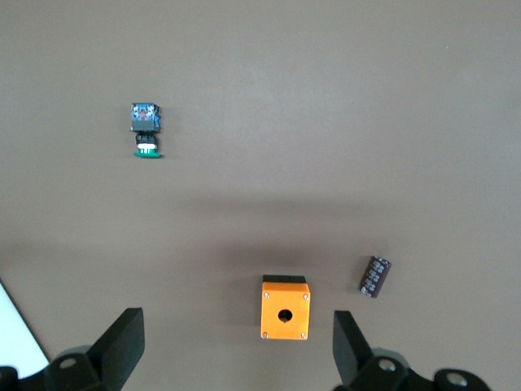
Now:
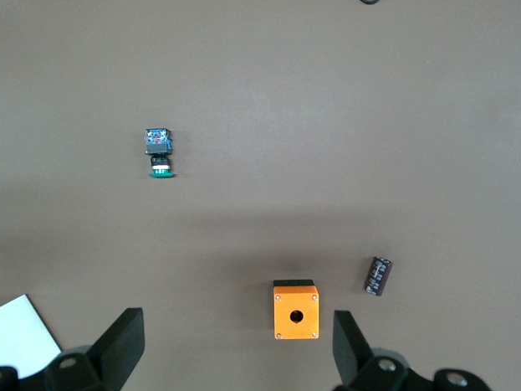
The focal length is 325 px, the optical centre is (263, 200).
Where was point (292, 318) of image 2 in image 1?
[280, 317]
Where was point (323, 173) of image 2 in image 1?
[323, 163]
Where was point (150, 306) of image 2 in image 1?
[132, 295]
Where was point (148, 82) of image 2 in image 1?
[137, 51]
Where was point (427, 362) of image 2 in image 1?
[419, 368]
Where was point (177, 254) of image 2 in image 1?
[161, 241]
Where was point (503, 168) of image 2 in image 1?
[517, 169]
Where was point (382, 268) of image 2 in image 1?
[380, 269]
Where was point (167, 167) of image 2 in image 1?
[154, 147]
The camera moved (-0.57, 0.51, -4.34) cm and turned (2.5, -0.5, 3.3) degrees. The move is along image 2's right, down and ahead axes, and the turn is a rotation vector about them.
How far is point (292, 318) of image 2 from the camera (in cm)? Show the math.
Match in image 1: (280, 317)
Lens distortion: small
With the camera's turn undone = (280, 317) rotated by (-2.5, 0.5, -3.3) degrees = (290, 332)
Shift in y = 332 − 318 = 14 px
Pixels from centre = 332 − 200 = 132 px
Depth = (focal length × move down − pixels from centre × move ahead) ÷ shift = (325 × 0.51 − 132 × (-4.34)) ÷ 14 = (165.75 − (-572.88)) ÷ 14 = 738.63 ÷ 14 = 52.8 cm
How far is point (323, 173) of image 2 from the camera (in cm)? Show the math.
Match in image 1: (323, 163)
Lens distortion: small
With the camera's turn undone = (323, 163) rotated by (-2.5, 0.5, -3.3) degrees = (324, 174)
Shift in x = 324 − 323 = 1 px, too small to triangulate
Estimated depth ≈ 55.7 cm
